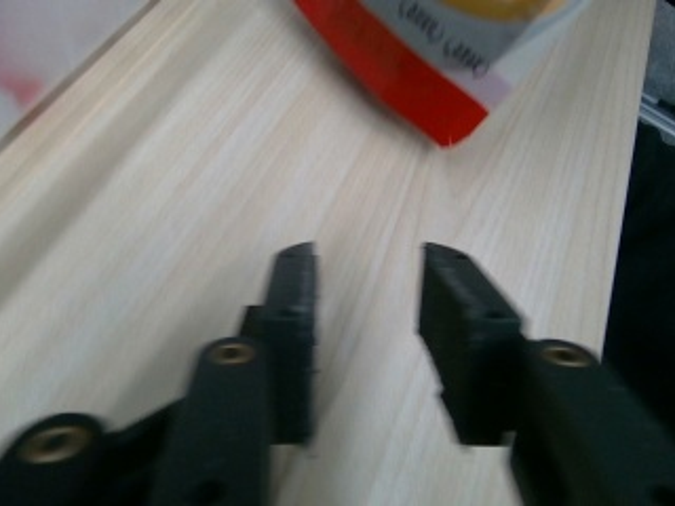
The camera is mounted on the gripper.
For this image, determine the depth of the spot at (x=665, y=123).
approx. 118.0 cm
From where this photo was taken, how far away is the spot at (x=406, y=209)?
approx. 16.3 cm
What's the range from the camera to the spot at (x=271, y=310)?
approx. 7.8 cm
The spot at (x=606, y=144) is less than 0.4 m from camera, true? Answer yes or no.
yes
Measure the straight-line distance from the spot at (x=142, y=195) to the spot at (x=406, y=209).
approx. 8.8 cm
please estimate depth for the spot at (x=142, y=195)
approx. 14.2 cm
